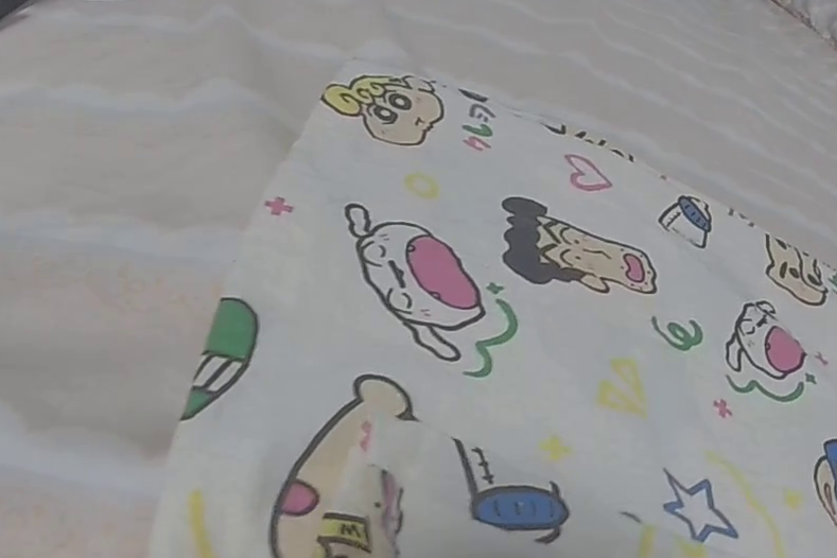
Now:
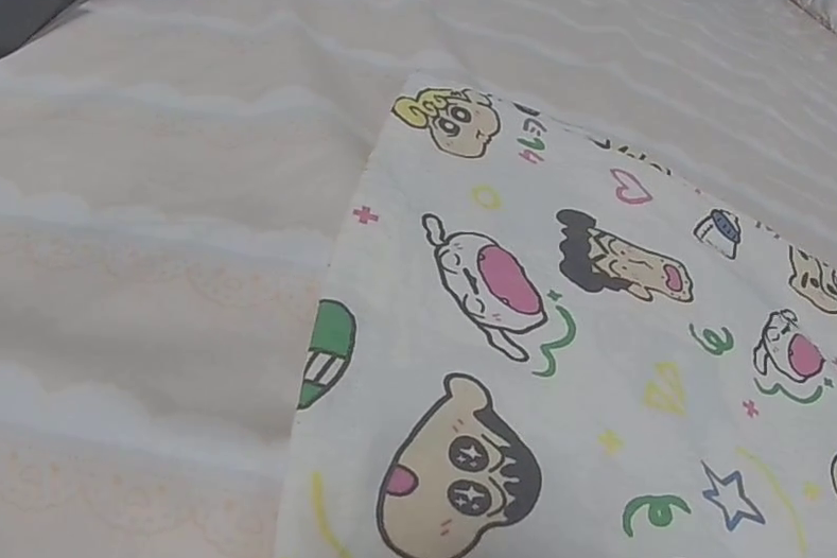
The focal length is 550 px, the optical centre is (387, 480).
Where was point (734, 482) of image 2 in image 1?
[702, 491]
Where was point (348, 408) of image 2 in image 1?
[240, 417]
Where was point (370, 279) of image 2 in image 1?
[280, 274]
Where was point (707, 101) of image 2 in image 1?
[677, 91]
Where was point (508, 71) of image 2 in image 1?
[460, 60]
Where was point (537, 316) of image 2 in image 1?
[473, 311]
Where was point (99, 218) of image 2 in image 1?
[7, 222]
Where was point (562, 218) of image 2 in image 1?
[508, 206]
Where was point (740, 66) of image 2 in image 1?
[715, 59]
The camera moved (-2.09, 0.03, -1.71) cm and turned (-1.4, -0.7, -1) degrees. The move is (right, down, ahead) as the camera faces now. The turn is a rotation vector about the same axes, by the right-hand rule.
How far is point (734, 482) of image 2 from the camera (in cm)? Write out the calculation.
In image 1: (702, 491)
Lens distortion: too large to triangulate
Depth: about 16.2 cm
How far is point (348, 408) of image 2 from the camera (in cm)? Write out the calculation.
In image 1: (240, 417)
Lens distortion: small
With the camera's turn undone = (240, 417) rotated by (1.4, 0.7, 1) degrees = (248, 401)
Shift in x = 248 - 348 = -100 px
Pixels from centre = 248 - 387 = -139 px
Depth = (focal length * move right - pixels from centre * move ahead) / shift = (550 * (-2.09) - (-139) * (-1.71)) / (-100) = (-1149.5 - 237.69) / (-100) = -1387.19 / (-100) = 13.9 cm
